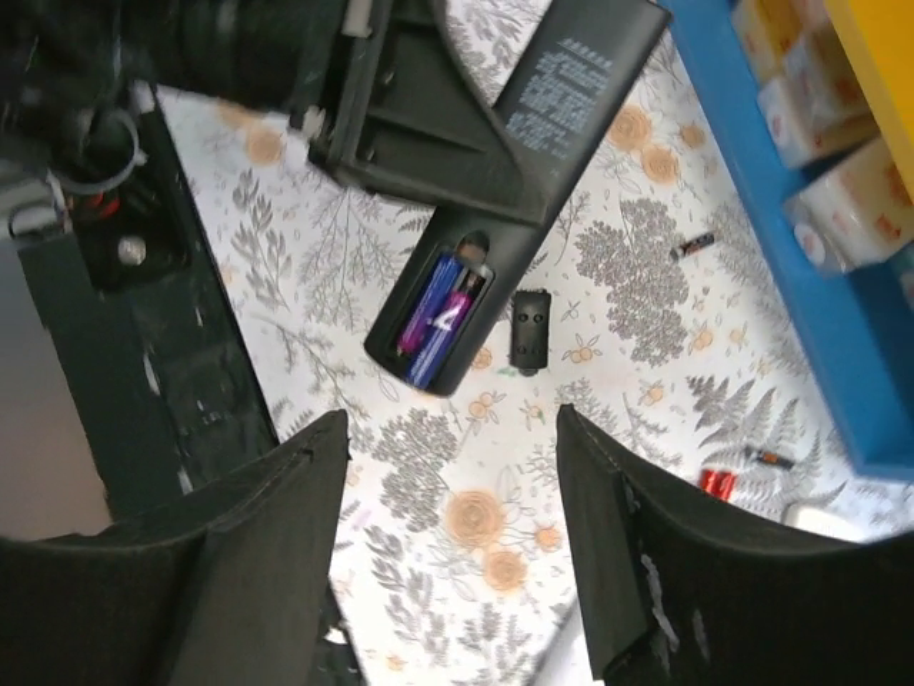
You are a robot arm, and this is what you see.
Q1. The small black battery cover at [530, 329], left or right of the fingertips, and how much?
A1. Right by 5.4 centimetres

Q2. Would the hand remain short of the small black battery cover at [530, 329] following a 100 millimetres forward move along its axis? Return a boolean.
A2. True

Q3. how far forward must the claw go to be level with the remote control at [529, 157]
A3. 12.4 centimetres

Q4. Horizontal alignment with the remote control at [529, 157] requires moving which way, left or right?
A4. Right

